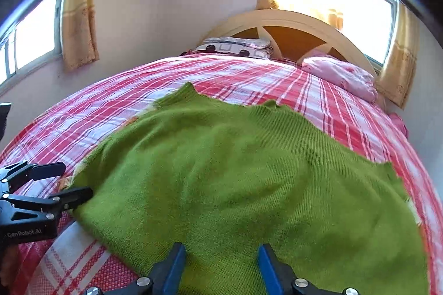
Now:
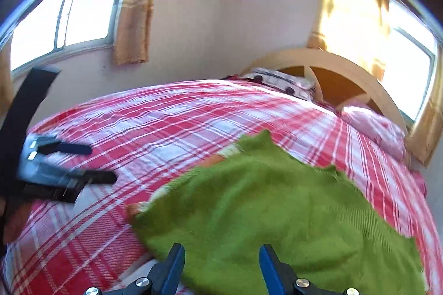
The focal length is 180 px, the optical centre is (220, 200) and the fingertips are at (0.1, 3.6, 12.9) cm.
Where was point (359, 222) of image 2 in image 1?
[300, 146]
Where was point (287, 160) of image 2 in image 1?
[209, 103]
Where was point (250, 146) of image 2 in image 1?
[168, 101]
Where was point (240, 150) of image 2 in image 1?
[156, 107]
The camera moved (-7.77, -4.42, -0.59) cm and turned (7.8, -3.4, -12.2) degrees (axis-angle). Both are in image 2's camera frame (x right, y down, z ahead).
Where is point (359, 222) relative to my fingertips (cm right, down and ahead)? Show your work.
Same point in image 1: (300, 146)
Lens distortion: too large to triangulate
Depth by eye: about 18.6 cm
Right of the camera: about 18.7 cm
Down from the camera: about 2.9 cm
From the fingertips = (right, down, depth) - fingertips = (18.7, 2.9, 18.6) - (0.1, 3.6, 12.9) = (18.6, -0.7, 5.7) cm
Between the fingers? no
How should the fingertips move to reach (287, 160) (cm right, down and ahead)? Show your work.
Same point in image 1: (209, 103)
Lens distortion: large, but it has little effect on this depth
Without the rotation = (209, 103) rotated by (-7.8, 3.4, 12.2) degrees = (237, 133)
Disparity in x = 237 - 287 = -50 px
Pixels from centre = 237 - 220 = 17 px
Depth = (focal length * move right - pixels from centre * move ahead) / disparity = (180 * (-7.77) - 17 * (-0.59)) / (-50) = (-1398.6 - (-10.03)) / (-50) = -1388.57 / (-50) = 27.8 cm
Right of the camera: about 11.1 cm
Down from the camera: about -6.7 cm
From the fingertips = (right, down, depth) - fingertips = (11.1, -6.7, 27.8) - (0.1, 3.6, 12.9) = (11.0, -10.3, 14.9) cm
Between the fingers? no
